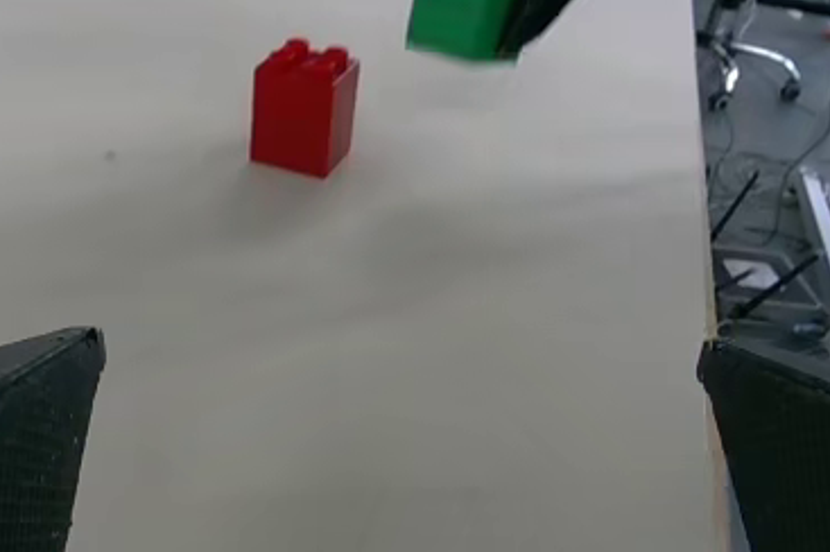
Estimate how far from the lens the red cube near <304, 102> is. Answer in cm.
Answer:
approx. 32.7 centimeters
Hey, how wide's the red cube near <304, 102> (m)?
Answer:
approx. 0.039 meters
